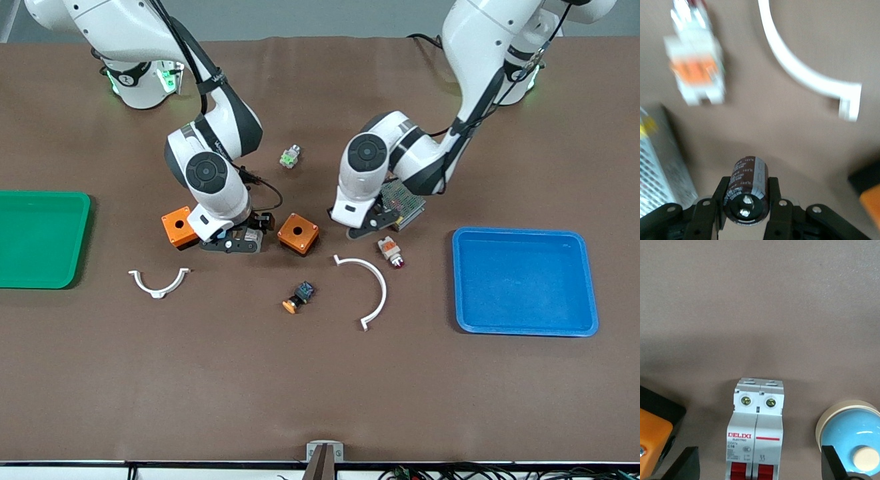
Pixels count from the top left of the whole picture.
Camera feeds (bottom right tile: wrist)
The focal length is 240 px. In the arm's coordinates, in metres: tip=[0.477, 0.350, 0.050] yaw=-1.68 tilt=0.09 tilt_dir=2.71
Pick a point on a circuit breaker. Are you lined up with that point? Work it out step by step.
Circuit breaker: pixel (756, 436)
Going straight down, the gripper lands at: (759, 453)
Gap right in the image ≈ -0.001 m
Gap up in the image ≈ 0.018 m
Image right, in the arm's axes = (cos(yaw), sin(yaw)) = (cos(-1.68), sin(-1.68)) = (-0.109, -0.994)
Image up, in the arm's axes = (-sin(yaw), cos(yaw)) = (0.994, -0.109)
Move = gap right × image right + gap up × image up = -0.001 × (-0.109, -0.994) + 0.018 × (0.994, -0.109) = (0.018, -0.001) m
Target = tip + move = (0.477, 0.350) + (0.018, -0.001) = (0.495, 0.349) m
Distance to move = √(0.018² + (-0.001)²) = 0.018 m
Lined up (within 0.02 m)? 0.018 < 0.02, so yes
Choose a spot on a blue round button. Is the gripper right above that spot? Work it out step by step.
Blue round button: pixel (854, 439)
Going straight down, the gripper lands at: (759, 453)
Gap right in the image ≈ 0.070 m
Gap up in the image ≈ 0.000 m
Image right, in the arm's axes = (cos(yaw), sin(yaw)) = (cos(-1.68), sin(-1.68)) = (-0.109, -0.994)
Image up, in the arm's axes = (-sin(yaw), cos(yaw)) = (0.994, -0.109)
Move = gap right × image right + gap up × image up = 0.070 × (-0.109, -0.994) + 0.000 × (0.994, -0.109) = (-0.008, -0.070) m
Target = tip + move = (0.477, 0.350) + (-0.008, -0.070) = (0.469, 0.280) m
Distance to move = √((-0.008)² + (-0.070)²) = 0.070 m
Lined up (within 0.02 m)? 0.070 ≥ 0.02, so no
